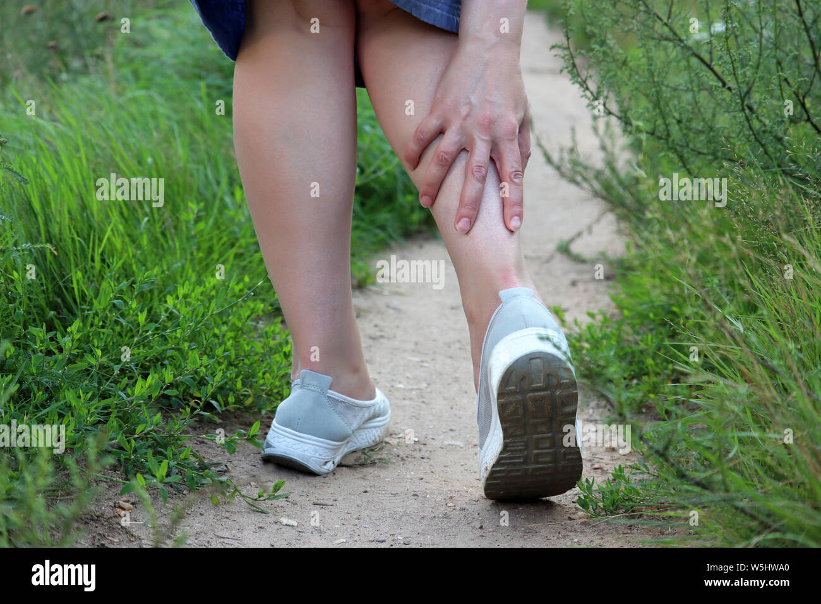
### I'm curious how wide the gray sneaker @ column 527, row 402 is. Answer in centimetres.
~9.8 cm

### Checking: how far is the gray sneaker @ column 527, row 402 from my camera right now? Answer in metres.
~1.114 m

